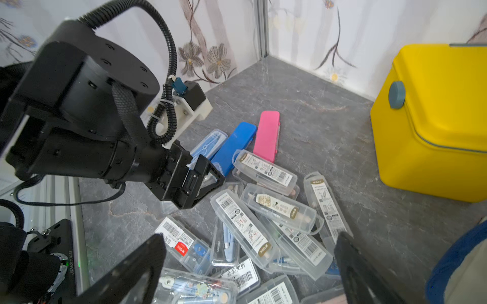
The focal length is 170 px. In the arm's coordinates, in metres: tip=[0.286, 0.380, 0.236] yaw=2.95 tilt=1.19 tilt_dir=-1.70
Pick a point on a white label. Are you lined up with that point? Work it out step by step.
White label: pixel (238, 271)
Where the gripper would land if lowered vertically: (269, 284)
Offset right in the image ≈ -0.047 m
Offset up in the image ≈ 0.015 m
Image right, in the arm's axes = (cos(yaw), sin(yaw)) = (cos(2.95), sin(2.95)) = (-0.982, 0.190)
Image up, in the arm's axes = (-sin(yaw), cos(yaw)) = (-0.190, -0.982)
Move = offset right · image right + offset up · image up = -0.047 · (-0.982, 0.190) + 0.015 · (-0.190, -0.982) = (0.043, -0.024) m
Goal = tip + move = (0.286, 0.380) + (0.043, -0.024) = (0.329, 0.356) m
Distance to move = √(0.043² + (-0.024)²) = 0.049 m
Lined up (within 0.02 m)? 0.049 ≥ 0.02, so no
